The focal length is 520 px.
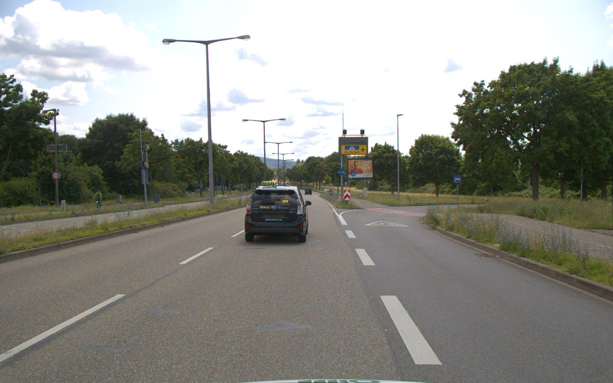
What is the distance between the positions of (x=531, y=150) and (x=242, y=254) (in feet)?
126

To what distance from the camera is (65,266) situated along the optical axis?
31.5 ft

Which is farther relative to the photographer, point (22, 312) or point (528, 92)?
point (528, 92)

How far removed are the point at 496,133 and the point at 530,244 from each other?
3958 centimetres

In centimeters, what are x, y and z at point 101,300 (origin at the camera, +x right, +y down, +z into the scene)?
(-279, 142, 683)

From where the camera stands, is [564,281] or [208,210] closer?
[564,281]

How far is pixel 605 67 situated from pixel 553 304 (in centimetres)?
5275

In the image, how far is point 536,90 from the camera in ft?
139

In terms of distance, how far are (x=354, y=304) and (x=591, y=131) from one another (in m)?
42.2

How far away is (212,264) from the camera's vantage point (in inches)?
393

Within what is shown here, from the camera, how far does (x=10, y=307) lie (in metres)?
6.36

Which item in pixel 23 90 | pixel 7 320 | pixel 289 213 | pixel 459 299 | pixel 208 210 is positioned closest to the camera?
pixel 7 320

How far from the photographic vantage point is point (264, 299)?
6.94m

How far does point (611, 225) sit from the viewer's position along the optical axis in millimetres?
17991

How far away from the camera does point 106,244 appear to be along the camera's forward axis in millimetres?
13277

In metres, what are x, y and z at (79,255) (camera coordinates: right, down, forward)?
(-5.00, 1.38, 11.12)

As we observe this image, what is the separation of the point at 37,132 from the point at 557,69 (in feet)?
154

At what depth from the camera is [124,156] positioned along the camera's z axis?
61572mm

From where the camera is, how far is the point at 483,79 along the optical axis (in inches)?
1857

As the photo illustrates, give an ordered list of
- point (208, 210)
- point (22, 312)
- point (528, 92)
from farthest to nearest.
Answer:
1. point (528, 92)
2. point (208, 210)
3. point (22, 312)

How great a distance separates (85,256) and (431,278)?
23.8 ft

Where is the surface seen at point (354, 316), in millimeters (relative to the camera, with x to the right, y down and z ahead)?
(517, 1469, 6220)

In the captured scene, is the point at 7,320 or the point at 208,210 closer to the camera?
the point at 7,320
